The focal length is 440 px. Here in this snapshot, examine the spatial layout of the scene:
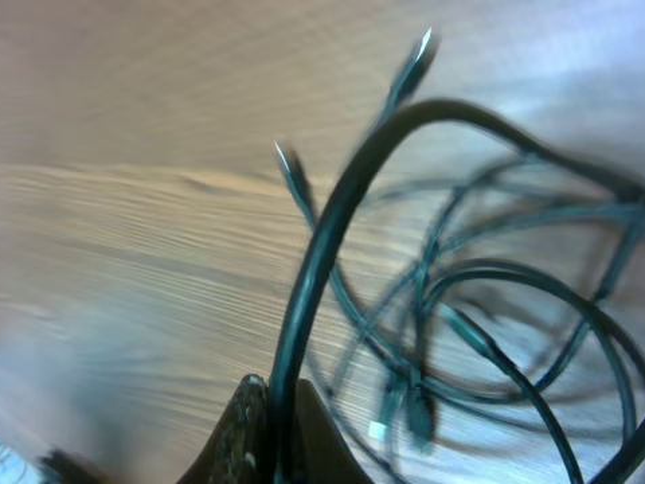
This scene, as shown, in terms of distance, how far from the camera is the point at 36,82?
1.254ft

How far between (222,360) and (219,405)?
0.04 metres

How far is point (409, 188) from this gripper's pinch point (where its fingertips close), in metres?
0.16

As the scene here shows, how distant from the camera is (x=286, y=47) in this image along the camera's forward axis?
0.827ft

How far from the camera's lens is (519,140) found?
20.6 cm

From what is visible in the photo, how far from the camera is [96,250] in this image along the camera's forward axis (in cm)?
39.0

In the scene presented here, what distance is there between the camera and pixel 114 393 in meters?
0.43

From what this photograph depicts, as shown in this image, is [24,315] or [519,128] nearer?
[519,128]

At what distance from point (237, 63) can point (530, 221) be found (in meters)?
0.19

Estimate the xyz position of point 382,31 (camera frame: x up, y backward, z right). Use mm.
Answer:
(108, -225, 30)

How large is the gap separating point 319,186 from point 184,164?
0.370 feet

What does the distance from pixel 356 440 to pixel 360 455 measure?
1.1 centimetres

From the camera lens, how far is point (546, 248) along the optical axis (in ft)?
0.69

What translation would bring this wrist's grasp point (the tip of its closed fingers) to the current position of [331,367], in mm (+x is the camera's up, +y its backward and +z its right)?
(-47, -191, 13)

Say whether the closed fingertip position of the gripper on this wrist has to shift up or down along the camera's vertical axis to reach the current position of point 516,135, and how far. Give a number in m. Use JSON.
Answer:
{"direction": "up", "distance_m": 0.083}

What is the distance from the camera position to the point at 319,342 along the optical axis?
286mm

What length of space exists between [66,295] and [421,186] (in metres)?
0.39

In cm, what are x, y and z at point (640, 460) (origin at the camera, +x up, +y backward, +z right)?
(-10.0, -21.0, 14.4)

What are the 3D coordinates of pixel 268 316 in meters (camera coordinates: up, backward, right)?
(-0.052, -0.303, -0.039)

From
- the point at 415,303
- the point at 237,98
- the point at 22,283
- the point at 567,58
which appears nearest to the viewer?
the point at 567,58

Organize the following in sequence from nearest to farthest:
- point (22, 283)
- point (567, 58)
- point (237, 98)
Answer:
1. point (567, 58)
2. point (237, 98)
3. point (22, 283)

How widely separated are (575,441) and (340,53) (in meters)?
0.23

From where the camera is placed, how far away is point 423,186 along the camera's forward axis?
0.23 m

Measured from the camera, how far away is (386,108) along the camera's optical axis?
0.23 m

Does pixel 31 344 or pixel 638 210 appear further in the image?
pixel 31 344

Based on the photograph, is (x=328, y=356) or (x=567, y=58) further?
(x=328, y=356)

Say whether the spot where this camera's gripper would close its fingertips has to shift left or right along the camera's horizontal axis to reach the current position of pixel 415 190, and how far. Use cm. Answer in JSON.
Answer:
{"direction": "right", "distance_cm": 5.6}
